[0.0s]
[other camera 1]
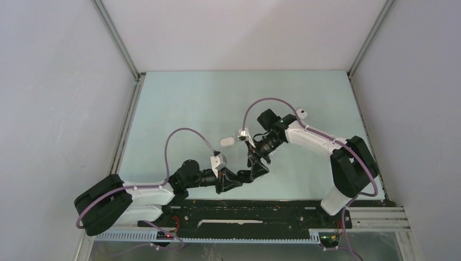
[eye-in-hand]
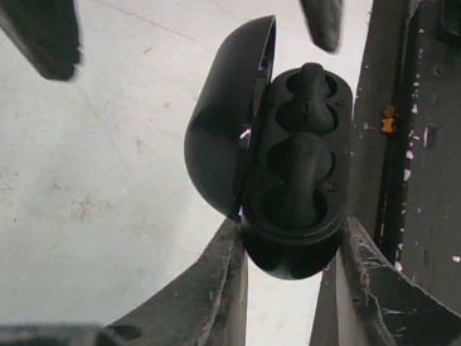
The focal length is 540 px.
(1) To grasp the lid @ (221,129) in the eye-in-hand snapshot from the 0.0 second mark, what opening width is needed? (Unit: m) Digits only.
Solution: 0.013
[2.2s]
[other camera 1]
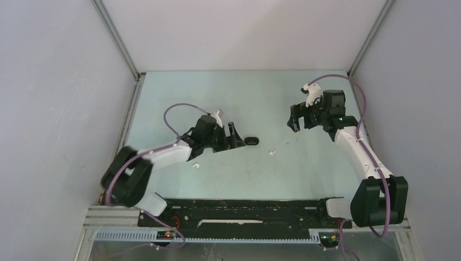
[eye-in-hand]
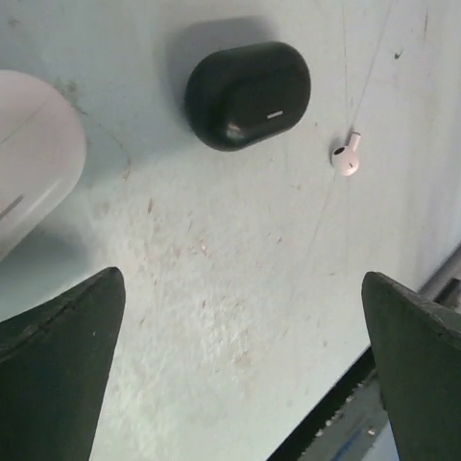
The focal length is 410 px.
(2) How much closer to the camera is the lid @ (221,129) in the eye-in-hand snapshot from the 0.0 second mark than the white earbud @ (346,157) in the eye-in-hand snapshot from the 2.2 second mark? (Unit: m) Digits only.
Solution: 0.139
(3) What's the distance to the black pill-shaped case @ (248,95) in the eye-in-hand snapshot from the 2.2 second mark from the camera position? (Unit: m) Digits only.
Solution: 0.161
